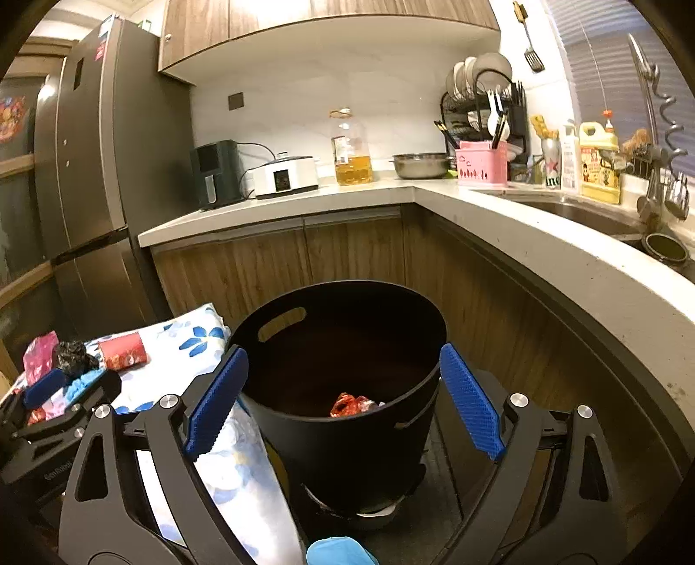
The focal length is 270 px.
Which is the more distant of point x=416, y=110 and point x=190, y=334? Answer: I think point x=416, y=110.
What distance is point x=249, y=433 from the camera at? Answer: Its depth is about 25.1 cm.
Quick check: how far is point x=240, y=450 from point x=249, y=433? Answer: Roughly 4.1 cm in a straight line.
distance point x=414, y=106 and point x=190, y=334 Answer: About 133.9 cm.
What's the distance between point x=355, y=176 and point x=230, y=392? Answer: Roughly 105.1 cm.
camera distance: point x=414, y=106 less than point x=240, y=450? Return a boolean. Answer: false
